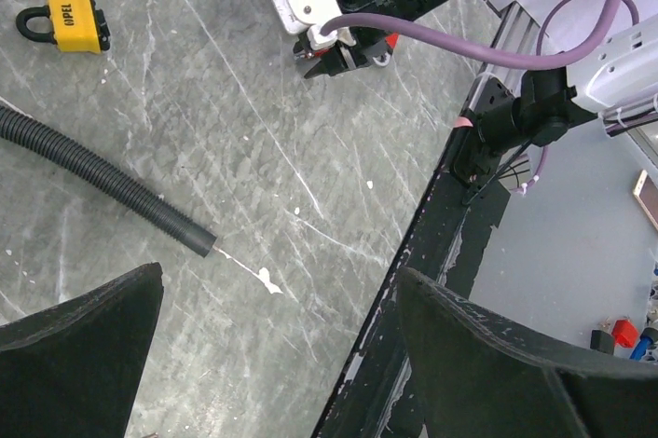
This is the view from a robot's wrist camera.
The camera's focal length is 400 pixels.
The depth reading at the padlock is 0.348 meters.
